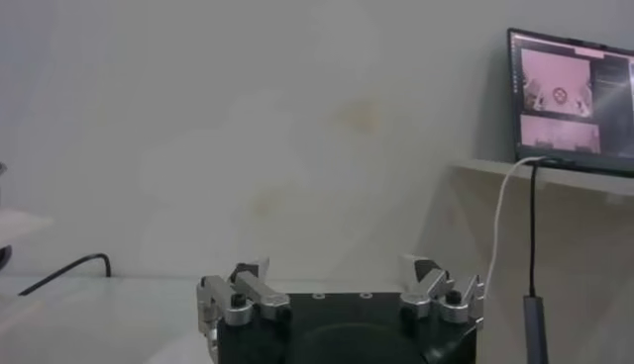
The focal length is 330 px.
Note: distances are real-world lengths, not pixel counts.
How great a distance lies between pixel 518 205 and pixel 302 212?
1.542 feet

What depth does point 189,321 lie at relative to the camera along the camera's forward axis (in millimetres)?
440

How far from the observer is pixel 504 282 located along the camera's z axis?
2.370 ft

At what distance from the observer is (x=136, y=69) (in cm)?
51.4

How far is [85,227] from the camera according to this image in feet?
1.721

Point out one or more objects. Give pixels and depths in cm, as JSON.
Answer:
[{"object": "lit screen", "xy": [570, 90], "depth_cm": 64.3}]

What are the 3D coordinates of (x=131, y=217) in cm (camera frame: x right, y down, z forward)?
(-31.1, 5.1, 53.7)

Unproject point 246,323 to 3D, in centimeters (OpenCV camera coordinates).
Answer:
(-3.3, 6.1, 14.5)

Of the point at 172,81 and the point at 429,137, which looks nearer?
the point at 172,81

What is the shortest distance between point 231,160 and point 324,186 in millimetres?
170

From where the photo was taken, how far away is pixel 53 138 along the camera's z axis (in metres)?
0.501

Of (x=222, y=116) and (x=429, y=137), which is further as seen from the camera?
(x=429, y=137)

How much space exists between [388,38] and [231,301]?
57.5 centimetres

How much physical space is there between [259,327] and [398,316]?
0.064 m

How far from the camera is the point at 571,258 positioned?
0.753 metres

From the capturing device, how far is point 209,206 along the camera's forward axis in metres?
0.561

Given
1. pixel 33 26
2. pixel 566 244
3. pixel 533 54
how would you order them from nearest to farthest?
pixel 33 26 < pixel 533 54 < pixel 566 244

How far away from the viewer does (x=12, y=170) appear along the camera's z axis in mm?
495
